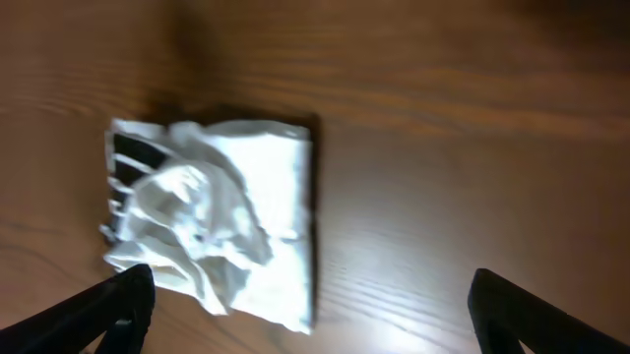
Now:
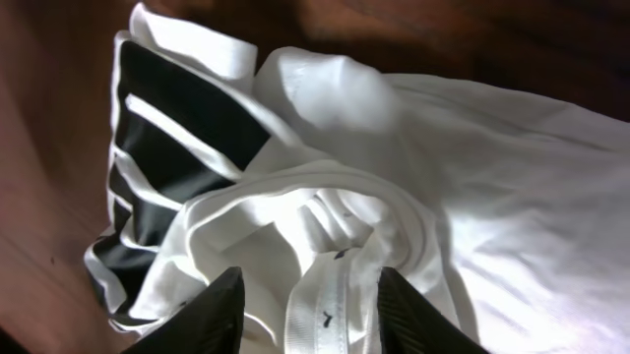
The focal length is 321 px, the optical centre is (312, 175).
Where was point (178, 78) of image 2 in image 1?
[131, 143]
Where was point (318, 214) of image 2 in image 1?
[187, 183]
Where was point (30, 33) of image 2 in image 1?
[70, 142]
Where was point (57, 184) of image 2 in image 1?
[87, 223]
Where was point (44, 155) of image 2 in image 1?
[79, 208]
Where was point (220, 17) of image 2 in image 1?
[155, 116]
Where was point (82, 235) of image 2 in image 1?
[103, 251]
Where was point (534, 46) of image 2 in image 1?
[258, 104]
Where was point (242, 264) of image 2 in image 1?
[160, 209]
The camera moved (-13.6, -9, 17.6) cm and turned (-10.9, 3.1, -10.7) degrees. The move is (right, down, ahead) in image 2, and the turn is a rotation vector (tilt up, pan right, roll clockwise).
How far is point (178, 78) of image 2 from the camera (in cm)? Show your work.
Same point in image 1: (131, 143)
Lens distortion: small
With the camera's turn undone = (131, 143) rotated by (10.9, -3.1, 10.7) degrees = (114, 39)
Parallax in x = 114 - 178 = -64 px
Pixels from centre = 114 - 312 = -198 px
Depth = (focal length * move right - pixels from centre * move ahead) / parallax = (321 * (-13.6) - (-198) * 17.6) / (-64) = (-4365.6 - (-3484.8)) / (-64) = -880.8 / (-64) = 13.8 cm
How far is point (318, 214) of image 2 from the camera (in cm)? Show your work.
Same point in image 1: (187, 183)
Lens distortion: small
With the camera's turn undone = (187, 183) rotated by (10.9, -3.1, 10.7) degrees = (170, 95)
Parallax in x = 170 - 318 = -148 px
Pixels from centre = 170 - 312 = -142 px
Depth = (focal length * move right - pixels from centre * move ahead) / parallax = (321 * (-13.6) - (-142) * 17.6) / (-148) = (-4365.6 - (-2499.2)) / (-148) = -1866.4 / (-148) = 12.6 cm
